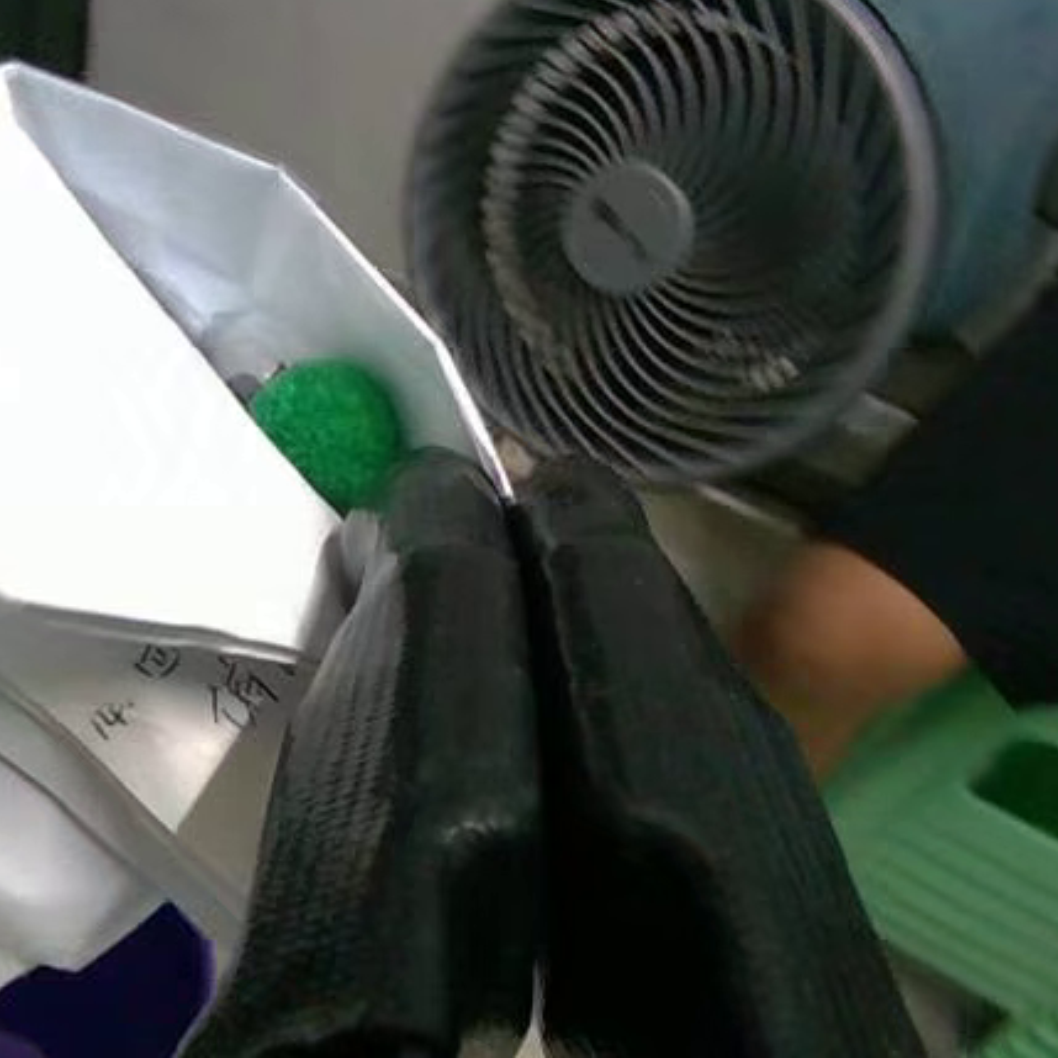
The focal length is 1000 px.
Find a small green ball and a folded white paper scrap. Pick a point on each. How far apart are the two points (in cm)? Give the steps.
Small green ball: pixel (331, 427), depth ≈ 11.0 cm
Folded white paper scrap: pixel (119, 494), depth ≈ 9.1 cm
Difference in the image plane ≈ 1.9 cm
Depth difference = 11.0 - 9.1 = 1.9 cm
Distance = √(difference in the image plane² + depth difference²) = √(1.9² + 1.9²) = 2.7 cm
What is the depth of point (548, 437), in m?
0.523
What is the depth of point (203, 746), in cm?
9.8
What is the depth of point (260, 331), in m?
0.120
